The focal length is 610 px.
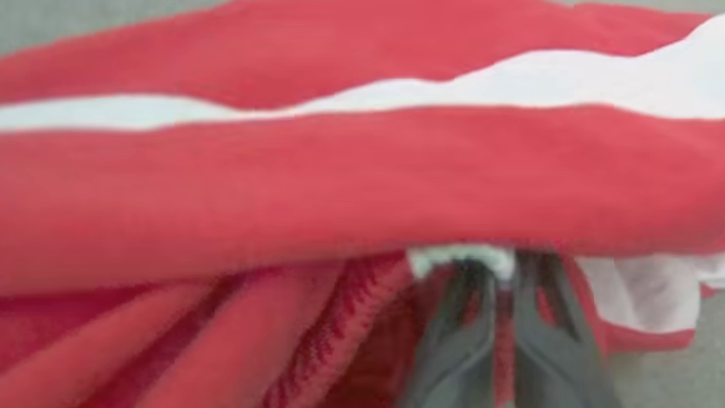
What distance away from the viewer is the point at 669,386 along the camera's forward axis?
0.524 ft

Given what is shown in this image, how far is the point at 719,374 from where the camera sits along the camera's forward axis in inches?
6.56

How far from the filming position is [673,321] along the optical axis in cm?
15.7

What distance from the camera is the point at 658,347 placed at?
15.9cm
